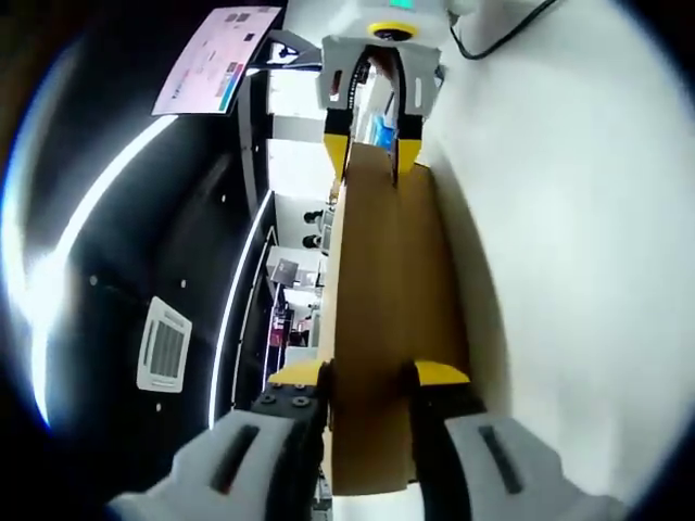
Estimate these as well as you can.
what is distance of the point at (367,382) to the camera
Report lengths in inches.

4.5 in

Range to the point at (293,440), in inches?

2.2 in

More than 91 in between the camera and the point at (243,190)? Reply YES or NO.

YES

Distance between the point at (508,147) and the point at (214,388) please
Report lengths in inches.

171.6 in

I'd like the distance from the camera to the point at (467,220). Report lengths in inches.

6.6 in

What's the camera's distance to the point at (243,391), in inches?

171.0 in

